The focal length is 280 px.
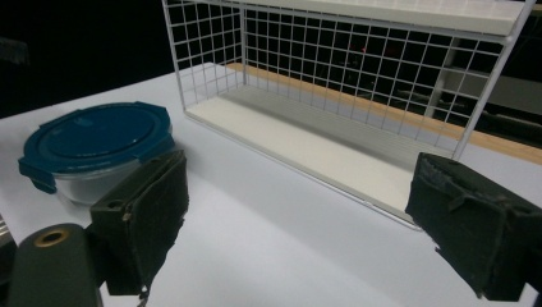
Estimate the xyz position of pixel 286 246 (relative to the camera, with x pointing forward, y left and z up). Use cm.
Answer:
(26.9, -1.6, -9.0)

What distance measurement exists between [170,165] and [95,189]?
23.0cm

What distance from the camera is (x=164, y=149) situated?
30.4 centimetres

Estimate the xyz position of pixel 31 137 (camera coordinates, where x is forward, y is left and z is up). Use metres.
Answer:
(0.298, 0.258, 0.017)

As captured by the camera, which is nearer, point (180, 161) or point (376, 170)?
point (180, 161)

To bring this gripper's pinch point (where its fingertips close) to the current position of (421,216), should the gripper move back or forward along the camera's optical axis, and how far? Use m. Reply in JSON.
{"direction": "back", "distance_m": 0.029}

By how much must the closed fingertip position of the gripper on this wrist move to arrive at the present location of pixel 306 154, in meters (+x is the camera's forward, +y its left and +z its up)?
(0.262, -0.039, 0.005)

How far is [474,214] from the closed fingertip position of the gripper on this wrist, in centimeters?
6.3

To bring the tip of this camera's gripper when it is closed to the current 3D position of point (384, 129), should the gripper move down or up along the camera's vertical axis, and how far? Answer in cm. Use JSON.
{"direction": "up", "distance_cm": 4.3}

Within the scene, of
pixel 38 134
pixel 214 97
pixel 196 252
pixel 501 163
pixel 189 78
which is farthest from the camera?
pixel 189 78

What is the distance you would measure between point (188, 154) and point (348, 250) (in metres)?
0.249

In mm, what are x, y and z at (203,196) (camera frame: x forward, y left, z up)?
(324, 78, -50)

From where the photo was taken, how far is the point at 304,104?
49.7cm

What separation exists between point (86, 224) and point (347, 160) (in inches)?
12.10

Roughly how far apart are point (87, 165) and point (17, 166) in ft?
0.628

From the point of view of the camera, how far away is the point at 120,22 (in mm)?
763

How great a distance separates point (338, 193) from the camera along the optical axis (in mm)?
331

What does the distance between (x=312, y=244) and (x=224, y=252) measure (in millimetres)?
85

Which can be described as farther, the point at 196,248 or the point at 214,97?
the point at 214,97

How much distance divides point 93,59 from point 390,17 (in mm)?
795

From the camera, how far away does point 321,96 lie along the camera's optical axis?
54.4 centimetres

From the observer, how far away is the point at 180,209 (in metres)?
0.092

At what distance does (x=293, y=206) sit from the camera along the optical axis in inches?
12.32

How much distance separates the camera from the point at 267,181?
349 mm

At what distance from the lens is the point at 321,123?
0.441m

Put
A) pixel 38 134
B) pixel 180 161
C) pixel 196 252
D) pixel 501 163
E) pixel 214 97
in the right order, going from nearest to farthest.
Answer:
pixel 180 161, pixel 196 252, pixel 38 134, pixel 501 163, pixel 214 97
